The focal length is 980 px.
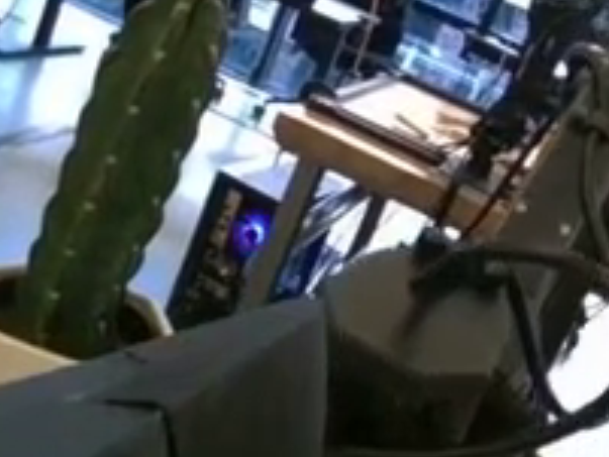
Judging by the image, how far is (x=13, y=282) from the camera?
63.4 centimetres

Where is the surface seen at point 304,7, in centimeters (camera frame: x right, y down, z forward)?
(0.8, -95.3, 420.0)

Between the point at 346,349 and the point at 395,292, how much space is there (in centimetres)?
2.6

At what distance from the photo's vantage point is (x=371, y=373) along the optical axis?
315 mm

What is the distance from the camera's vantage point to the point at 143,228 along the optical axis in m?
0.60

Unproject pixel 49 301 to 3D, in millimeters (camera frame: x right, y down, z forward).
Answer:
(-148, 42, 599)

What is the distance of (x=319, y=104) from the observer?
84.20 inches

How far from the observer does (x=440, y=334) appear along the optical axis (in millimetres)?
319

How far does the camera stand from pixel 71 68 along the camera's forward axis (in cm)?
477.7

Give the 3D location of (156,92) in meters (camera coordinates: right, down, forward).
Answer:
(-0.082, -0.078, 0.562)

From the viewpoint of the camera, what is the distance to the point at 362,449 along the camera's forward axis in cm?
32.7

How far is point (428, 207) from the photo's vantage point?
6.224 ft

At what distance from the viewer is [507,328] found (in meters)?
0.33
